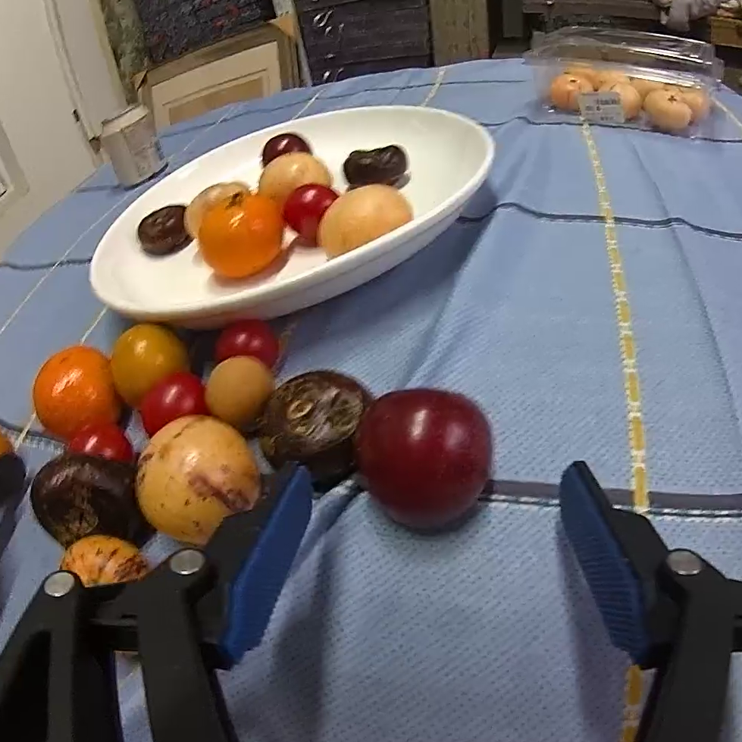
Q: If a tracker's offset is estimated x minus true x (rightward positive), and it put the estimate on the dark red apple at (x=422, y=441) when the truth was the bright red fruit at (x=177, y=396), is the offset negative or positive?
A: positive
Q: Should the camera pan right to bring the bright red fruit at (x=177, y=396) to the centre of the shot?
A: no
